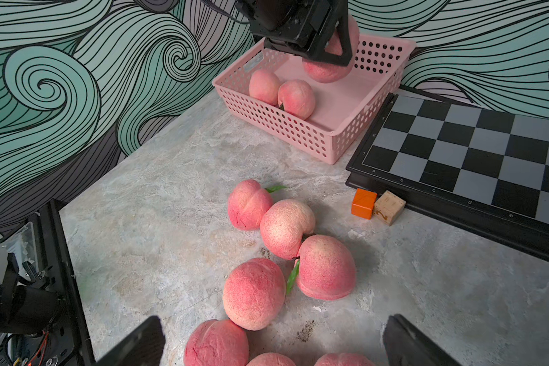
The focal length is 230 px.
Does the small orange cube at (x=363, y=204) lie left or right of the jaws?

right

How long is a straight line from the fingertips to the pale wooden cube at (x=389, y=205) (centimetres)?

~27.9 cm

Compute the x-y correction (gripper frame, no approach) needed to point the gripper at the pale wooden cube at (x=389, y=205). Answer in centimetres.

16.5 cm right; 6.1 cm down

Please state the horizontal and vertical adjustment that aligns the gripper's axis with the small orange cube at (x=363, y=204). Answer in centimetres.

13.2 cm right; 6.4 cm down

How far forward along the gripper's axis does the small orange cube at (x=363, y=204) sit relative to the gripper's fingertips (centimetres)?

~22.7 cm

